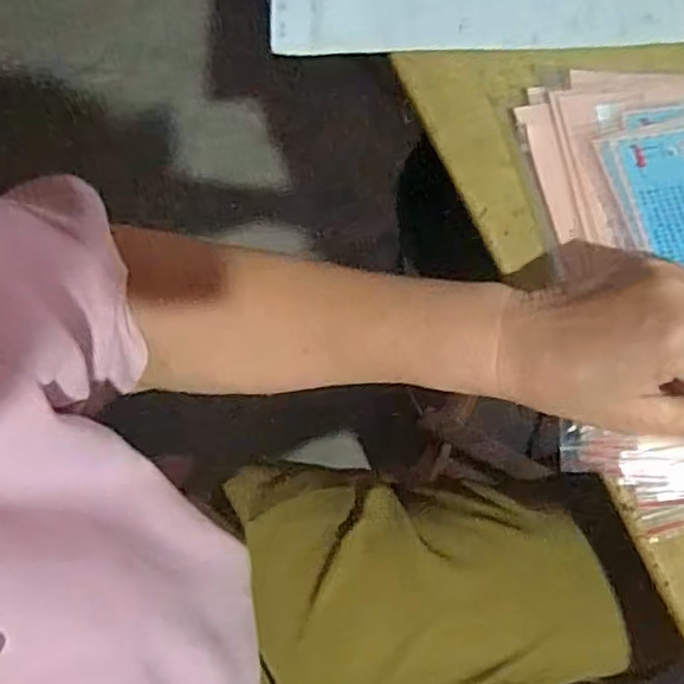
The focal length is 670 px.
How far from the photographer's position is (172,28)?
1505 mm

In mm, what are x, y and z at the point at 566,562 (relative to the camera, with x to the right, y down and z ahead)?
(127, 125, 354)

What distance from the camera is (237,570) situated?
0.38 m

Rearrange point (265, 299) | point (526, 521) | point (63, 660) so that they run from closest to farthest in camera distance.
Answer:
point (63, 660), point (265, 299), point (526, 521)

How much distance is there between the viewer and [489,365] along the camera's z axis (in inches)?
11.87

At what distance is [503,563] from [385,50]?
12.60 inches

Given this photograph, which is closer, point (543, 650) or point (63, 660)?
point (63, 660)

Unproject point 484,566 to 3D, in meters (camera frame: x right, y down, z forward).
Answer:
(0.084, 0.130, 0.370)

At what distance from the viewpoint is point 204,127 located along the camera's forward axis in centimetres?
140.1

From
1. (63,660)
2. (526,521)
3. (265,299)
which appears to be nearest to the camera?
(63,660)

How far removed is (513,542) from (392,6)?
1.117 ft

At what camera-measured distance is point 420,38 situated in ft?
1.41

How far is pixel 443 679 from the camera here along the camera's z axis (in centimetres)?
39.9

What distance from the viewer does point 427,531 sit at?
396 mm

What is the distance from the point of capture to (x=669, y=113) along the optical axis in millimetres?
380

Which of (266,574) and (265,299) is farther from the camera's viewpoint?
(266,574)

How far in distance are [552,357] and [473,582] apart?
157mm

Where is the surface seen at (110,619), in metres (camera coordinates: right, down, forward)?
(-0.087, 0.110, 0.280)

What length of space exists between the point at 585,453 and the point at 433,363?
0.287 ft

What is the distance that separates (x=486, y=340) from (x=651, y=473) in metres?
0.10

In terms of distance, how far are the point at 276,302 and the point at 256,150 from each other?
3.699ft

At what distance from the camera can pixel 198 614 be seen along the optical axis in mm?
332

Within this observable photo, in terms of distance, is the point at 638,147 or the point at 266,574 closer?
the point at 638,147
